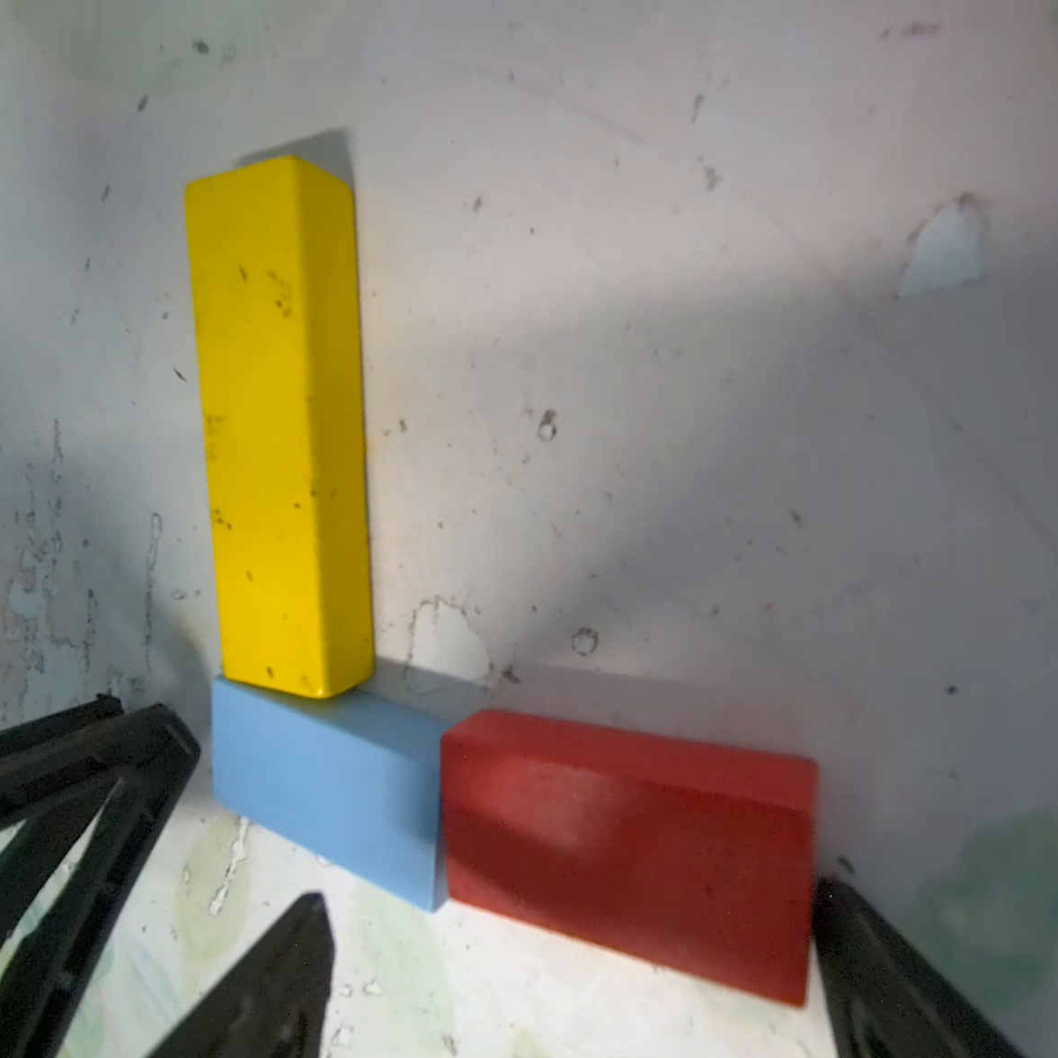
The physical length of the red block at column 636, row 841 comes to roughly 58 mm.
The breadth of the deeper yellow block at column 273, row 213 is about 31 mm.
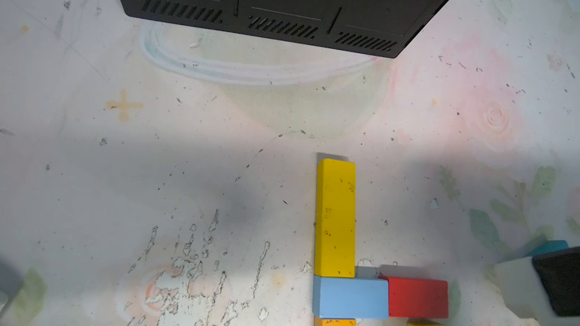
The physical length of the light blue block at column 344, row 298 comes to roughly 62 mm.
